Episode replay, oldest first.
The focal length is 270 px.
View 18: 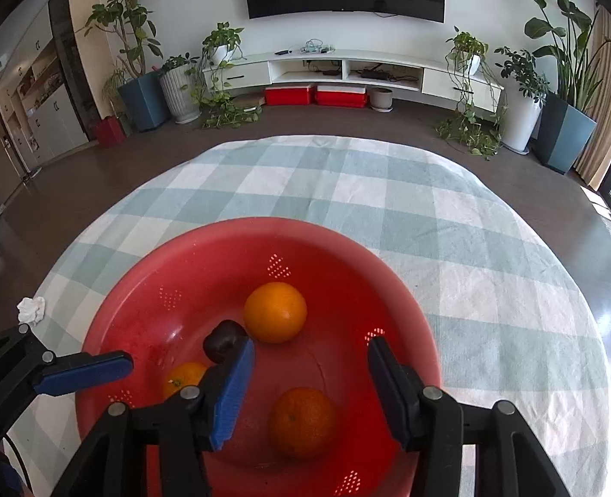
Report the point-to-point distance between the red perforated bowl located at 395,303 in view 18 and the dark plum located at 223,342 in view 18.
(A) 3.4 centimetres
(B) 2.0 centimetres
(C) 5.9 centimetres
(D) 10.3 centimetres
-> (D)
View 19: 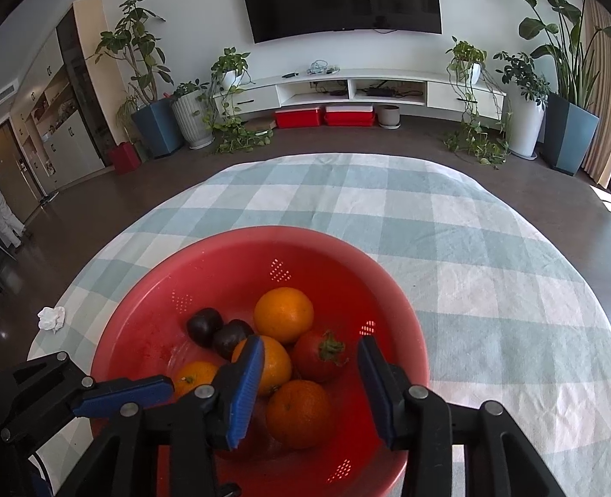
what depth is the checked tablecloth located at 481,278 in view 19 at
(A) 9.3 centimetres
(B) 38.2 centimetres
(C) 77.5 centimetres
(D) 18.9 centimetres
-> (D)
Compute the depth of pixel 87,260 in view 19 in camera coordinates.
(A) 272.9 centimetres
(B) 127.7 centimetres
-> (B)
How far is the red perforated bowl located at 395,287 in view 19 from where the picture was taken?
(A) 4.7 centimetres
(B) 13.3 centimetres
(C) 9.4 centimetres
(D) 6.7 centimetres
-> (B)
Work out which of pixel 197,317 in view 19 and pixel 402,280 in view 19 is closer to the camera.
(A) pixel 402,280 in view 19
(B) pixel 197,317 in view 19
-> (B)
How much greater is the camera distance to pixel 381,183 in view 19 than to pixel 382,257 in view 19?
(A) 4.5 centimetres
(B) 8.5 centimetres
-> (B)
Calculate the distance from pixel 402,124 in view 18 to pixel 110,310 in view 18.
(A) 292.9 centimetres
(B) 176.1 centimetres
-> (B)
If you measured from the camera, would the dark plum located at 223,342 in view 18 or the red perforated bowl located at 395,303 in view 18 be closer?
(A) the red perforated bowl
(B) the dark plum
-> (A)
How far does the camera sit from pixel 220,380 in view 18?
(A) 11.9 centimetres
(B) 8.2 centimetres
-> (B)
